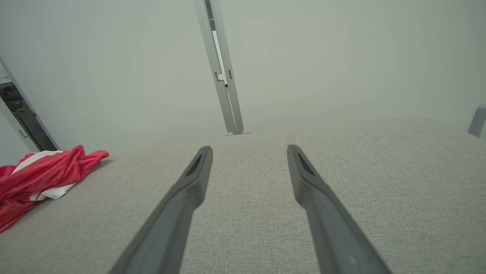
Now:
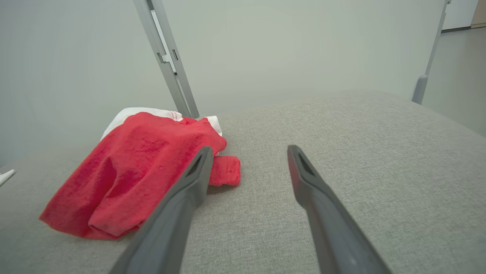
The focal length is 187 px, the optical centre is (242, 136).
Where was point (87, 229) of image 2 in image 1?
hidden
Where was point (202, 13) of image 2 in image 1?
[258, 38]
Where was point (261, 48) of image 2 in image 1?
[310, 70]
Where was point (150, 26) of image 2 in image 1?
[211, 49]
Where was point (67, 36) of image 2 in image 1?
[141, 54]
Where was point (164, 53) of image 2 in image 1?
[220, 72]
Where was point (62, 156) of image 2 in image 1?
[134, 157]
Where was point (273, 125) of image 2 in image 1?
[326, 147]
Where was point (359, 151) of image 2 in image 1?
[419, 183]
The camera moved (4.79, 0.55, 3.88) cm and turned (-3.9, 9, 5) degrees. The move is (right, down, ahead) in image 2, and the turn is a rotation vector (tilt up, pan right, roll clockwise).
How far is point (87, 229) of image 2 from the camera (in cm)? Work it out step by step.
In image 1: hidden, so can't triangulate
Estimated depth ≈ 19.8 cm
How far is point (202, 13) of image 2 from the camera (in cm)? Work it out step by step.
In image 1: (258, 38)
Lens distortion: small
With the camera's turn undone = (258, 38) rotated by (3.9, -9, -5) degrees = (219, 21)
Shift in x = 219 − 202 = 17 px
Pixels from centre = 219 − 242 = -23 px
Depth = (focal length × move right − pixels from centre × move ahead) ÷ shift = (187 × 4.79 − (-23) × 3.88) ÷ 17 = (895.73 − (-89.24)) ÷ 17 = 984.97 ÷ 17 = 57.9 cm
